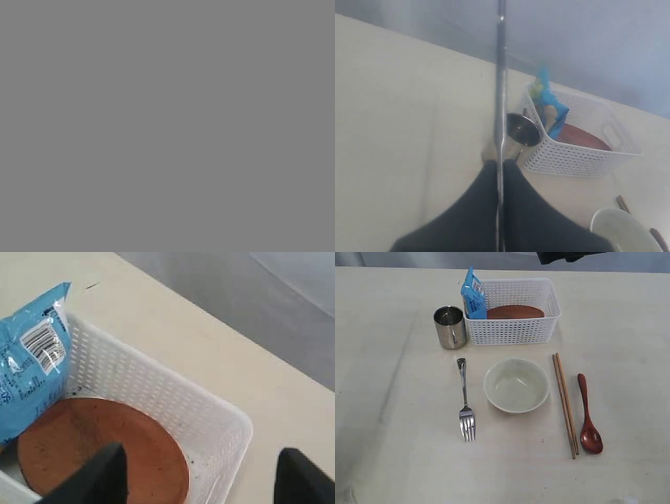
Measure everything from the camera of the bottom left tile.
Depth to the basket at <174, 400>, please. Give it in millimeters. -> 403 mm.
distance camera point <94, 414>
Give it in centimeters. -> 41.9 cm.
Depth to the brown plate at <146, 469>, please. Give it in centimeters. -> 39.2 cm.
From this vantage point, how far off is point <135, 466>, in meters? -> 0.390 m.
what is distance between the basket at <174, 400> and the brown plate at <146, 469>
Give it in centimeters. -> 6.7 cm.
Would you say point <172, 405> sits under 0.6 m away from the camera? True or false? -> True.
